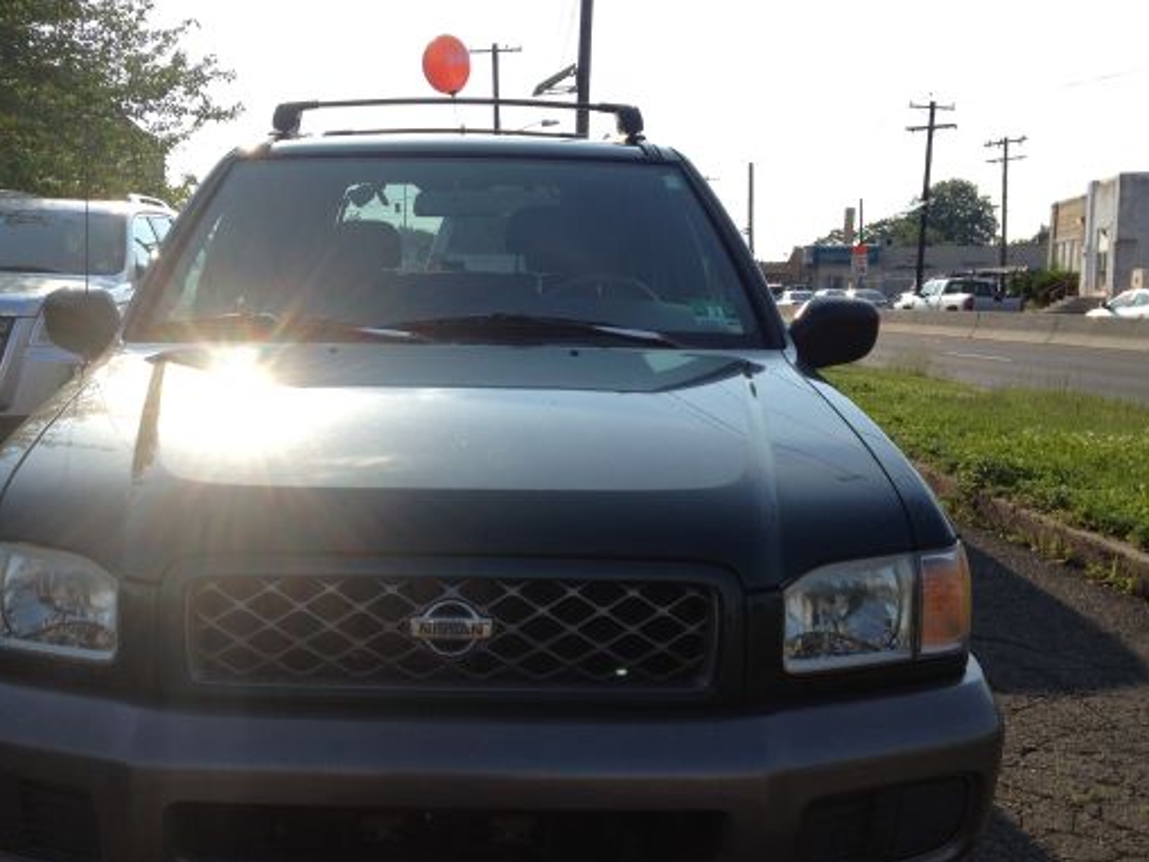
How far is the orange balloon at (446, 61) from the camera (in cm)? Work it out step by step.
Edges: (446, 34), (446, 95)
Physical size ≈ 30.5 cm
Apparent size = 95 − 34 = 61 px
Focal length ≈ 1540 px
Distance from the camera = focal length × physical size / apparent size = 1540 × 30.5 / 61 = 770.0 cm
